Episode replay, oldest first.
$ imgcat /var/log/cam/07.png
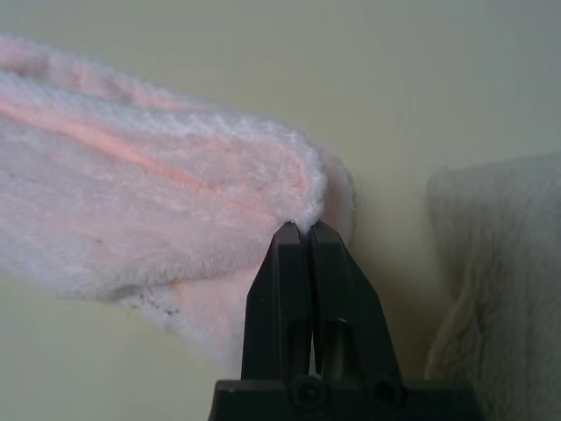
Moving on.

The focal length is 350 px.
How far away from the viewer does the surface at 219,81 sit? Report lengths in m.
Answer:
0.199 m
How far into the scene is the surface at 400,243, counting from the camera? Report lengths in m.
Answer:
0.171 m
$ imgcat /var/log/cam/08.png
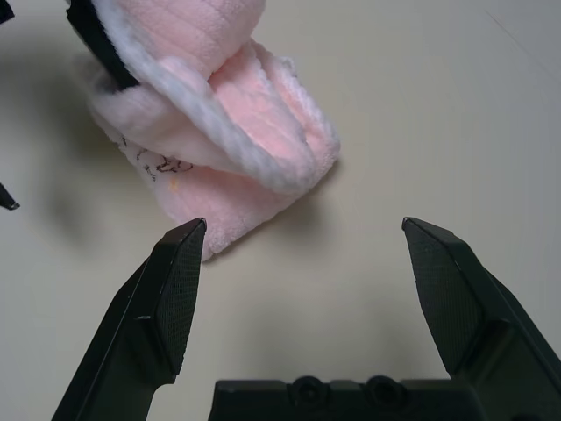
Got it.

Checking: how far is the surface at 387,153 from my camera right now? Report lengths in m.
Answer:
0.277 m
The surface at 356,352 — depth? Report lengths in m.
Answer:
0.227 m
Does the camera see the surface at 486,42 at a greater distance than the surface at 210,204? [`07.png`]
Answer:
Yes
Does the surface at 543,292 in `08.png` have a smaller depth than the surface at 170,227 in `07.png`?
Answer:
No
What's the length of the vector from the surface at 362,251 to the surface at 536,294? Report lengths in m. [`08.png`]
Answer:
0.138 m
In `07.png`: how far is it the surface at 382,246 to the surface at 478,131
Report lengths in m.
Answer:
0.081 m
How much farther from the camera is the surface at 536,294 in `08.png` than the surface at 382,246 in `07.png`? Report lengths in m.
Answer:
0.086 m
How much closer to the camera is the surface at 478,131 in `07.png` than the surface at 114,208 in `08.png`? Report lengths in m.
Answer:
0.057 m
